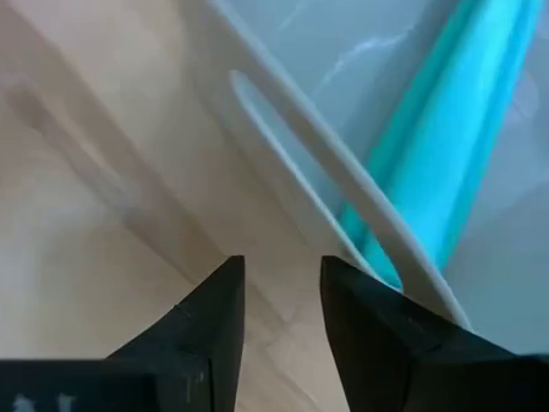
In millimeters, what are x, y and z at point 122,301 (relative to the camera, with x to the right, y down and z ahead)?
(-53, 34, 137)

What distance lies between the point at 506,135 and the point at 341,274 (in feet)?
0.420

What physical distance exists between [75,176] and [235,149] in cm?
5.7

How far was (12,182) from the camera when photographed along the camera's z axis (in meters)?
0.130

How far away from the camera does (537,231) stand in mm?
177

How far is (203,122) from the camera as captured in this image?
0.144 meters

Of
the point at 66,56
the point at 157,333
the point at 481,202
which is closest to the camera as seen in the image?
the point at 157,333

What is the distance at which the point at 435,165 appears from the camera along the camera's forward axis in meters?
0.140

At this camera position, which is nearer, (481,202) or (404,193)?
(404,193)

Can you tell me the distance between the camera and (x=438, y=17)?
16.7 centimetres

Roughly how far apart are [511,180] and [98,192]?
17.1 cm

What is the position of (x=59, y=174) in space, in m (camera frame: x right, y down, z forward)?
(-0.074, -0.011, 0.133)

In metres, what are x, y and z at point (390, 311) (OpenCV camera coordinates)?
(0.022, 0.020, 0.075)

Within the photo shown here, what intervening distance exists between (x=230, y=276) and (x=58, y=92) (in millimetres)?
96

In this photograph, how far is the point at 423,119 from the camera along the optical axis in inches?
5.67

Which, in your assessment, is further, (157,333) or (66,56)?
(66,56)

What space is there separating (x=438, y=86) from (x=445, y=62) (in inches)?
0.44

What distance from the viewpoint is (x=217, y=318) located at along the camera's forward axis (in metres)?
0.068

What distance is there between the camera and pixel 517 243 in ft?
0.574

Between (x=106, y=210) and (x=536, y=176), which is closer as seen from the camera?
(x=106, y=210)

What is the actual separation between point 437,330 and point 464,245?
116 mm

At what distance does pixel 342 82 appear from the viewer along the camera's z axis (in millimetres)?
165

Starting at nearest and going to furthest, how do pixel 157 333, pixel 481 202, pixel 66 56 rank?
pixel 157 333
pixel 66 56
pixel 481 202
